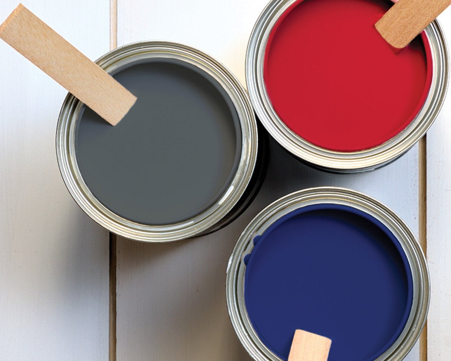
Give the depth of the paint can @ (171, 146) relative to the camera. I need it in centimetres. 46.2cm.
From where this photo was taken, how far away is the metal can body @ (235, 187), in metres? 0.453m.
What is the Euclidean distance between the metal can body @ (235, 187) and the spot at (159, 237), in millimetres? 51mm.
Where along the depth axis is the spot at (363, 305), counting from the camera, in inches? 17.9in.
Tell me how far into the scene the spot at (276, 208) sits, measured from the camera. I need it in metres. 0.454m.
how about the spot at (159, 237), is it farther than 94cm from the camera No.
